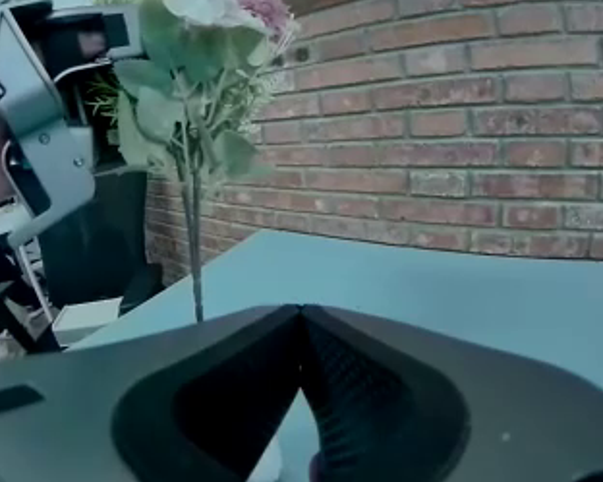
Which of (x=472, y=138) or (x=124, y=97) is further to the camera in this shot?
(x=472, y=138)

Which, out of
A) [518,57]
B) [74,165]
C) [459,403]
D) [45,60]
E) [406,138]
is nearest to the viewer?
[459,403]

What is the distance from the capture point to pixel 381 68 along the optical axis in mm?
487

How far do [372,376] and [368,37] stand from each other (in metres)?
0.592

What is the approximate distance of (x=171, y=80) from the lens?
0.472 feet

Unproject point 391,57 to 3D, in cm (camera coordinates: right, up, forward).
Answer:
(17.6, 34.4, 46.8)

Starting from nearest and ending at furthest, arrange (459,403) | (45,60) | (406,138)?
1. (459,403)
2. (45,60)
3. (406,138)

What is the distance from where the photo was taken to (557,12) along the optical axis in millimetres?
286

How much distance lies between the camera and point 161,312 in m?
0.529

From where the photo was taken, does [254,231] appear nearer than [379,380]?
No

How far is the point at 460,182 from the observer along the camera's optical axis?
512mm

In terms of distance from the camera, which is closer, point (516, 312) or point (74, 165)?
point (74, 165)

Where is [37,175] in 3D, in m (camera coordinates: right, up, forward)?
(-0.138, 0.026, 0.120)

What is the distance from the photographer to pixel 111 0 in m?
0.123

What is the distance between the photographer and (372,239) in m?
0.668

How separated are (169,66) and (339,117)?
0.498 metres

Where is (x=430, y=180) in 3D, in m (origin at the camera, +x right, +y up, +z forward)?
(0.257, 0.111, 0.543)

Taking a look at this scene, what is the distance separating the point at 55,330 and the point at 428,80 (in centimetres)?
124.5

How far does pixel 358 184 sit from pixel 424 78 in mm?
263

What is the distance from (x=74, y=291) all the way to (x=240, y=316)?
1245mm

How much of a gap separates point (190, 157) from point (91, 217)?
1.030 meters

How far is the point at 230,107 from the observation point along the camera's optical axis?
0.181m

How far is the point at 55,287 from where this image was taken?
0.974 meters
